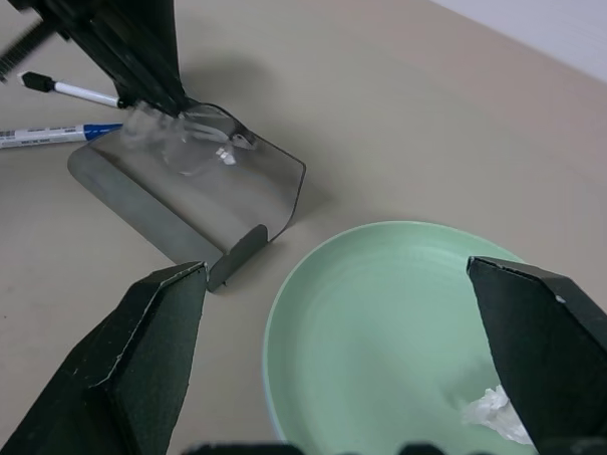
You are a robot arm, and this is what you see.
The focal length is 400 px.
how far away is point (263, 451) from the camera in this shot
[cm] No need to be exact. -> 5 cm.
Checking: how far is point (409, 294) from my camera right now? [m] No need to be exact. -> 0.26 m.
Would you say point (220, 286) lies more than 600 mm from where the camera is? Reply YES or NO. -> NO.
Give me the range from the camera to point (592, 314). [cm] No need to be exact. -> 7 cm.
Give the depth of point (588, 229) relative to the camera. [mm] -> 321 mm.
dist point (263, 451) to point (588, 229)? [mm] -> 358 mm.
